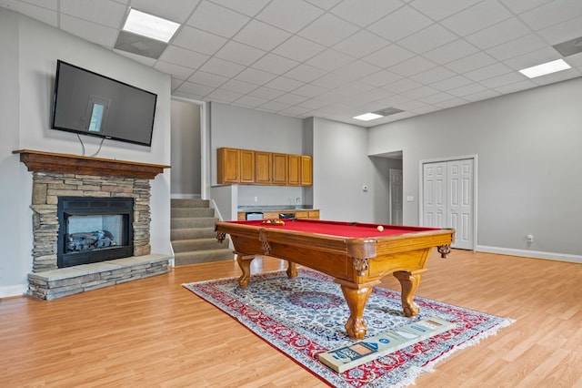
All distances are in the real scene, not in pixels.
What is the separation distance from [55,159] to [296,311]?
318cm

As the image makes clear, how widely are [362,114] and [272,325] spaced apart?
20.1 ft

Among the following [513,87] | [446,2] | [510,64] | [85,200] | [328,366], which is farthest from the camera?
[513,87]

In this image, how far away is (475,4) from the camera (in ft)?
11.2

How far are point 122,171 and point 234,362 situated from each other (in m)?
3.36

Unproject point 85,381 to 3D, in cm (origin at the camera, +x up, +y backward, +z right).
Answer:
(-108, -186, -118)

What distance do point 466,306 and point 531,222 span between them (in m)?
3.93

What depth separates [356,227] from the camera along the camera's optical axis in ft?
11.4

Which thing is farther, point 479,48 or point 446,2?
point 479,48

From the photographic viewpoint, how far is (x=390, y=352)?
2.15m

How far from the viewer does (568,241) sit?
5.50 metres

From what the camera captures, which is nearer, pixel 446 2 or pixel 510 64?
pixel 446 2

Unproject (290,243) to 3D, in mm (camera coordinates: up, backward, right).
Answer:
(-400, -2607, -4)

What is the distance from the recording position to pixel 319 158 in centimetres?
807

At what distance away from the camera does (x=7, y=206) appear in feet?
11.6

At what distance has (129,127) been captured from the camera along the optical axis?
463cm

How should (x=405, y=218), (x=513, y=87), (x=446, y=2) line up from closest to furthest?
(x=446, y=2) < (x=513, y=87) < (x=405, y=218)

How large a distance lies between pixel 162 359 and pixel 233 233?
1593 mm

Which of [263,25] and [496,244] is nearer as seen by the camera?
[263,25]

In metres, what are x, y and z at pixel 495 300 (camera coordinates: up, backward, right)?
(-1.10, -3.36, 2.12)

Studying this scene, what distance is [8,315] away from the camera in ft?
9.67

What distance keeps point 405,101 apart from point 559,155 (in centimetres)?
284

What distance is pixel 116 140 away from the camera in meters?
4.54
